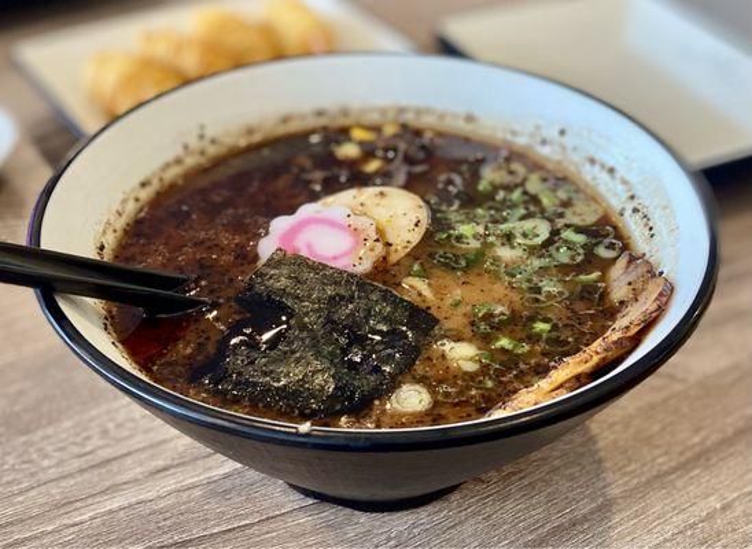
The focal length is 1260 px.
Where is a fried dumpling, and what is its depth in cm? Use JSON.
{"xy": [126, 80], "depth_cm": 60.0}
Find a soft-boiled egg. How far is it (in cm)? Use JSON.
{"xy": [387, 216], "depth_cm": 44.1}
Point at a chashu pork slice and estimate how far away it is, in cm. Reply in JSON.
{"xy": [614, 342], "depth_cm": 36.9}
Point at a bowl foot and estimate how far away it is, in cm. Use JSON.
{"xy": [378, 504], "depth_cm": 38.8}
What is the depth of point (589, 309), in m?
0.401
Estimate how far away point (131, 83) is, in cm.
60.0
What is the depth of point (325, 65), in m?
0.482
